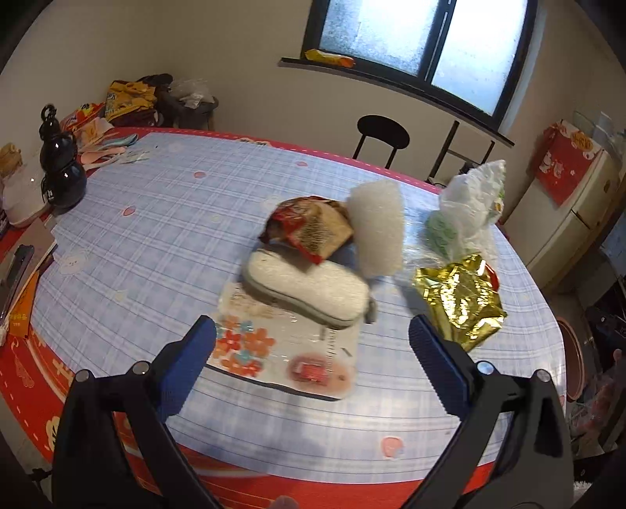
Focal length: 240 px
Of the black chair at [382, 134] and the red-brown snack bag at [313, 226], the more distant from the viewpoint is the black chair.
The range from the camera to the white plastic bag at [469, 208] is 0.309 m.
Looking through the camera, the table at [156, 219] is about 0.331 m away.
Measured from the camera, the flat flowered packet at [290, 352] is 0.233 m away.
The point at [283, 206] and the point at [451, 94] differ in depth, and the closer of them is the point at [283, 206].
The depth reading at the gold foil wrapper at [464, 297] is 0.267 m.
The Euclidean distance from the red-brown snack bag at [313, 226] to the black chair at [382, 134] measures 0.889 m.
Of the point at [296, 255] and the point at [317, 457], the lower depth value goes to the point at [317, 457].
